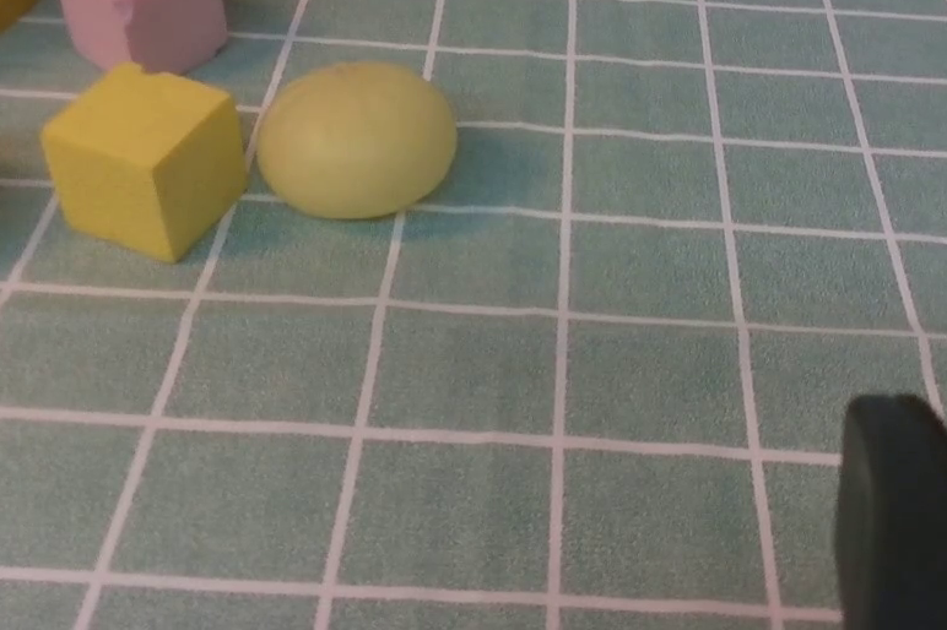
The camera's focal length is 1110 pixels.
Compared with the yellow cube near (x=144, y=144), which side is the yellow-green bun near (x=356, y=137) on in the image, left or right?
right
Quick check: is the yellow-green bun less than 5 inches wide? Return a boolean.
true
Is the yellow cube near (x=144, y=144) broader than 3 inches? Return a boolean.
false
